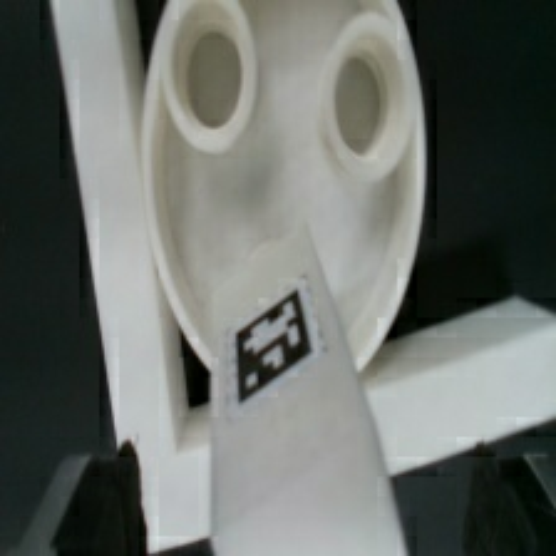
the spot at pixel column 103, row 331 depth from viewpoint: 13.9 centimeters
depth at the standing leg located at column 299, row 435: 8.4 centimeters
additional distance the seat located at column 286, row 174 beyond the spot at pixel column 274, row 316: 4.8 centimeters
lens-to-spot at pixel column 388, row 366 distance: 15.9 centimeters
